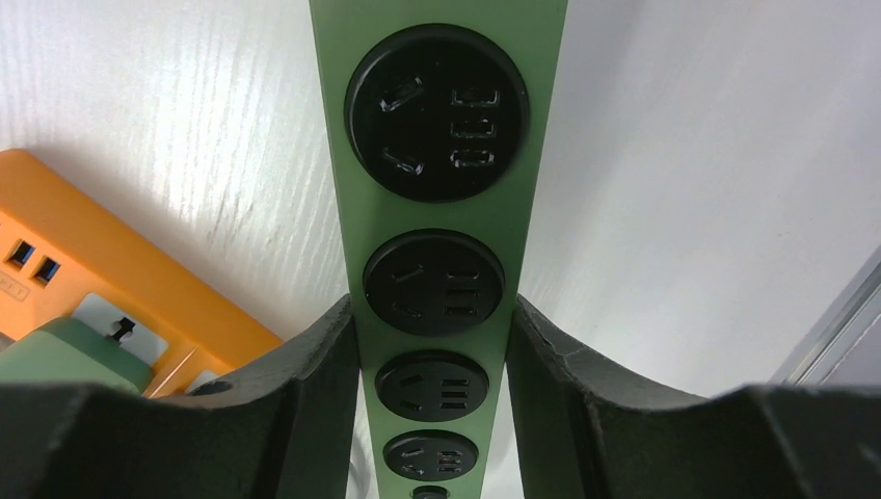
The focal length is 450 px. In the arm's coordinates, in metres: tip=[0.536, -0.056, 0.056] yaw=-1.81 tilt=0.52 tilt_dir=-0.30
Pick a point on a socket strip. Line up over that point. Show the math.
Socket strip: at (83, 270)
Where the gripper would land: (433, 301)
Error right in the picture ≈ -0.124 m
Error up in the picture ≈ 0.006 m
Picture right, in the arm's axes = (cos(yaw), sin(yaw)) = (cos(-1.81), sin(-1.81)) = (-0.237, -0.972)
Picture up, in the arm's axes = (-sin(yaw), cos(yaw)) = (0.972, -0.237)
Move = error right × picture right + error up × picture up = -0.124 × (-0.237, -0.972) + 0.006 × (0.972, -0.237) = (0.035, 0.119) m
Goal = tip + move = (0.536, -0.056) + (0.035, 0.119) = (0.571, 0.063) m
Distance to move = √(0.035² + 0.119²) = 0.124 m
Lined up before the move (within 0.02 m)? 0.124 ≥ 0.02, so no
